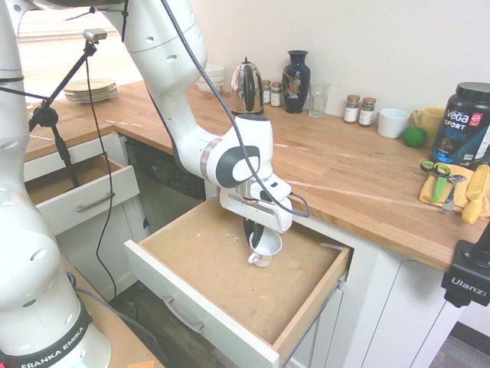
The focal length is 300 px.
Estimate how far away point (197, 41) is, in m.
0.424
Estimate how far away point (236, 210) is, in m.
0.755
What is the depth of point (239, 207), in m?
0.743
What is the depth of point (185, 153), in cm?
61.5
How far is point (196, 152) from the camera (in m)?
0.596
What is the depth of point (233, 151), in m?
0.560
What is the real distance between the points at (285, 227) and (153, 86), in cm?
39.8
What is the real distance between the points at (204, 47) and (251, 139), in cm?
20.7
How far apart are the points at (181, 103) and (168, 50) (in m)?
0.168
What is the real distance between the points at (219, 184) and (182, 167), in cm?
11.0
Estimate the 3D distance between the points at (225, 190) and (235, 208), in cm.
5.3
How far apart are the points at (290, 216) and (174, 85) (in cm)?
38.3
